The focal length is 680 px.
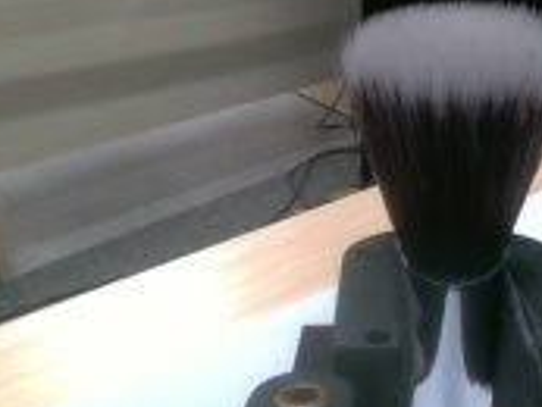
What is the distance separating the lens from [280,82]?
1.80 metres

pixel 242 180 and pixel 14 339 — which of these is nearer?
pixel 14 339

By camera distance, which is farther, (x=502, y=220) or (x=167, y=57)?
(x=167, y=57)

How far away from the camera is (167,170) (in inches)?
74.02

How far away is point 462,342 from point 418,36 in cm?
3.9

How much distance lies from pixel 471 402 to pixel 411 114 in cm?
4.0

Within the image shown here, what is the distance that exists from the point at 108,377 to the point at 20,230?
4.467ft

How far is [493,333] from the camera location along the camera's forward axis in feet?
0.28

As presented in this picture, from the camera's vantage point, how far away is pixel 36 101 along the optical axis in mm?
1442

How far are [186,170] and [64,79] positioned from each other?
20.03 inches

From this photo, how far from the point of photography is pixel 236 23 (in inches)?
65.16

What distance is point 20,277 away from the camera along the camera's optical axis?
162.0 centimetres

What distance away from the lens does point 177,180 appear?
1.88 m

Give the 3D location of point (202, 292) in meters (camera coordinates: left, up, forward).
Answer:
(0.040, -0.055, 0.423)

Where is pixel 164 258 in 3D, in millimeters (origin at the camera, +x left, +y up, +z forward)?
(245, -133, 1676)

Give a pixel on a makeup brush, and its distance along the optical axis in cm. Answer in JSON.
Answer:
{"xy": [449, 261], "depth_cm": 8.1}

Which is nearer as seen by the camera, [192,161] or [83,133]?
[83,133]

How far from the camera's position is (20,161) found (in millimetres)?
1471
